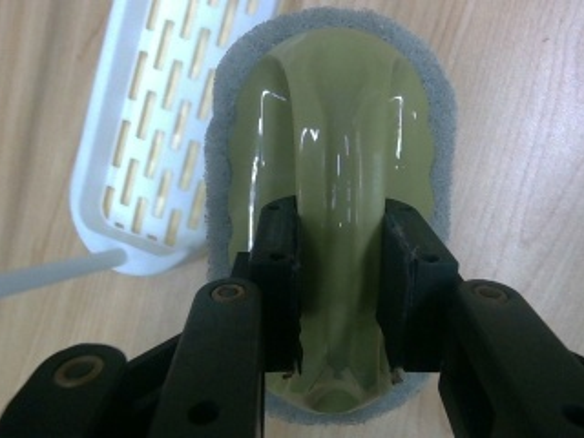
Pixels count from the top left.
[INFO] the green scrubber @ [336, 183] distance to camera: 9 centimetres.
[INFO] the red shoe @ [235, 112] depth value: Not in the image.
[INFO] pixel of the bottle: Not in view.
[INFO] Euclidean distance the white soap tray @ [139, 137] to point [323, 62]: 12 centimetres.
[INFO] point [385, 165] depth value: 10 centimetres.
